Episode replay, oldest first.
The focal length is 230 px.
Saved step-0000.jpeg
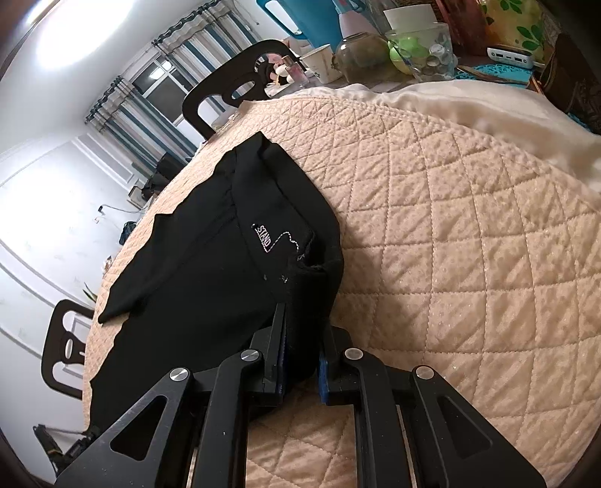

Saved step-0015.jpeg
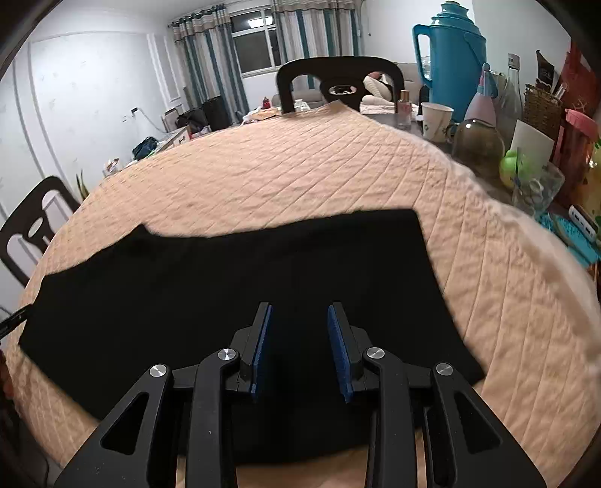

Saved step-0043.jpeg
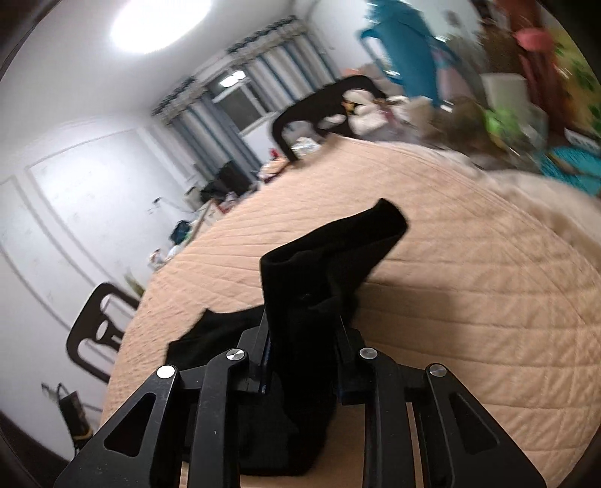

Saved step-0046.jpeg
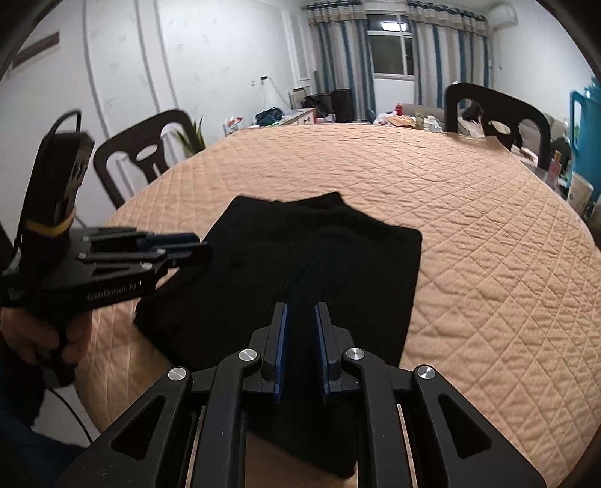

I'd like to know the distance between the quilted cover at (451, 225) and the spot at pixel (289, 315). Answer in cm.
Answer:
Around 20.5 centimetres, point to point.
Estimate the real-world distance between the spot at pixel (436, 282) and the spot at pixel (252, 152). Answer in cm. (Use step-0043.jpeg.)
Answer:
Roughly 435.7 centimetres in a straight line.
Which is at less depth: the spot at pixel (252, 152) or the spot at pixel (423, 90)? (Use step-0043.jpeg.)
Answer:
The nearer one is the spot at pixel (423, 90).
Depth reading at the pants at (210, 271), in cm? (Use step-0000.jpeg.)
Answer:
That's 20.4 centimetres.
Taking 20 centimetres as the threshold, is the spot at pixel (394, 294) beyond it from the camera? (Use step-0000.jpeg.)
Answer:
Nope.
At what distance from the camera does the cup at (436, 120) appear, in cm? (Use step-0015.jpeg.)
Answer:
34.2 centimetres from the camera.
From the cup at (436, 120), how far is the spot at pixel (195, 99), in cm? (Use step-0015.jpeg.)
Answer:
Approximately 441.1 centimetres.
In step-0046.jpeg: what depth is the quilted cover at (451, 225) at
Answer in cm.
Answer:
Around 21.8 centimetres.
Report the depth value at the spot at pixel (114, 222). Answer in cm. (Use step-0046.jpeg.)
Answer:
Maybe 36.4 centimetres.
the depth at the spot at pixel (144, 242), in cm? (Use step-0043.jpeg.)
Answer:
201.2 centimetres.
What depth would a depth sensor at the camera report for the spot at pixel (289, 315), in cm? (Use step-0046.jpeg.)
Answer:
It's roughly 14.4 centimetres from the lens.
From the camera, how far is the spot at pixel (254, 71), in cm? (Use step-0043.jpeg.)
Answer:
Roughly 314.0 centimetres.
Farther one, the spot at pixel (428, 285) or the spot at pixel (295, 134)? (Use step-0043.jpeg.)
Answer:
It would be the spot at pixel (295, 134).
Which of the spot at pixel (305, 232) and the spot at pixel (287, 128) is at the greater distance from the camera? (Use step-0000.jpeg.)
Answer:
That would be the spot at pixel (287, 128).
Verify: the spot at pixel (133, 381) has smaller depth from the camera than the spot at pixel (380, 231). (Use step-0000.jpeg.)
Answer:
Nope.
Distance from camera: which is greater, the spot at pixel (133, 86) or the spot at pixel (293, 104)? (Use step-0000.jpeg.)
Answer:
Probably the spot at pixel (133, 86).
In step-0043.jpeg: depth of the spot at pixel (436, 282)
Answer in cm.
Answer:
Its depth is about 18.5 centimetres.
